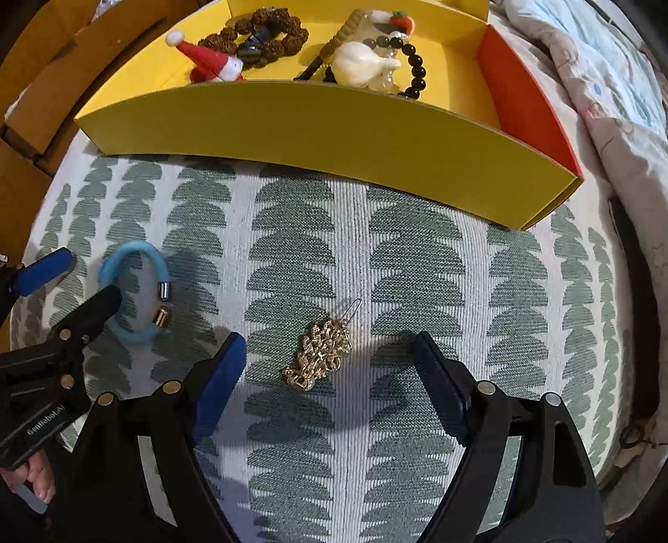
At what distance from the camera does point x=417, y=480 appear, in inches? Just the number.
3.9
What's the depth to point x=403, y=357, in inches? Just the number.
4.6
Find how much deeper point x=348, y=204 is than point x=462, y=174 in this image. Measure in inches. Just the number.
1.2
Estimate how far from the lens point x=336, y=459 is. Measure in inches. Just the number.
4.2
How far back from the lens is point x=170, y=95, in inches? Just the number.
3.5
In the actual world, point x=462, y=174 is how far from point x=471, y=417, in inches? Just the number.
3.7
